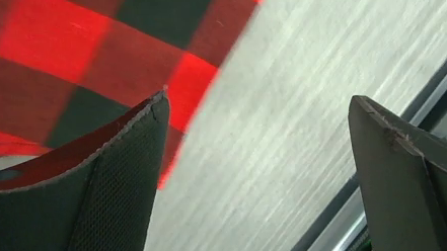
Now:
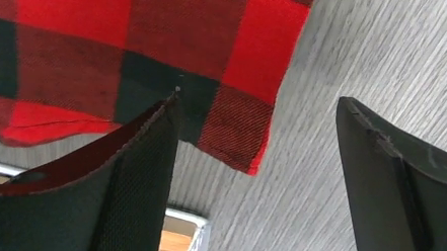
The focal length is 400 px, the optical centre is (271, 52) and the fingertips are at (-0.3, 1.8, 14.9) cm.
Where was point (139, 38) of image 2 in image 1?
[94, 79]
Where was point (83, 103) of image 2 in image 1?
[19, 127]
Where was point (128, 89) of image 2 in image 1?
[68, 117]
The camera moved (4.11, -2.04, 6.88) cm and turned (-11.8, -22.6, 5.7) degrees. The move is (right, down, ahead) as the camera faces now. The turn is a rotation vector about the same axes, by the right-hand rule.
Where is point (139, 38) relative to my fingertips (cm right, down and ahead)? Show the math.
Match in image 1: (94, 79)
Lens distortion: small
Corrected for the turn = (94, 79) rotated by (11.8, 22.6, -5.7) degrees = (261, 5)
Shift in x = 261 - 139 = 122 px
Pixels from centre = 261 - 271 = -10 px
Depth = (focal length · move right - pixels from centre · move ahead) / shift = (400 · 4.11 - (-10) · 6.88) / 122 = (1644 - (-68.8)) / 122 = 1712.8 / 122 = 14.0 cm
Right of the camera = (x - centre x) · depth / focal length = (139 - 271) · 14.0 / 400 = -4.6 cm
Down from the camera = (y - centre y) · depth / focal length = (38 - 52) · 14.0 / 400 = -0.5 cm
From the fingertips = (right, down, depth) - fingertips = (-4.6, -0.5, 14.0) - (-0.3, 1.8, 14.9) = (-4.3, -2.3, -0.9) cm
Between the fingers? no
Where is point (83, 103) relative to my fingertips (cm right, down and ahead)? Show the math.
Match in image 1: (19, 127)
Lens distortion: small
Corrected for the turn = (19, 127) rotated by (11.8, 22.6, -5.7) degrees = (209, 52)
Shift in x = 209 - 83 = 126 px
Pixels from centre = 209 - 271 = -62 px
Depth = (focal length · move right - pixels from centre · move ahead) / shift = (400 · 4.11 - (-62) · 6.88) / 126 = (1644 - (-426.56)) / 126 = 2070.56 / 126 = 16.4 cm
Right of the camera = (x - centre x) · depth / focal length = (83 - 271) · 16.4 / 400 = -7.7 cm
Down from the camera = (y - centre y) · depth / focal length = (103 - 52) · 16.4 / 400 = 2.1 cm
From the fingertips = (right, down, depth) - fingertips = (-7.7, 2.1, 16.4) - (-0.3, 1.8, 14.9) = (-7.4, 0.3, 1.5) cm
Between the fingers? no
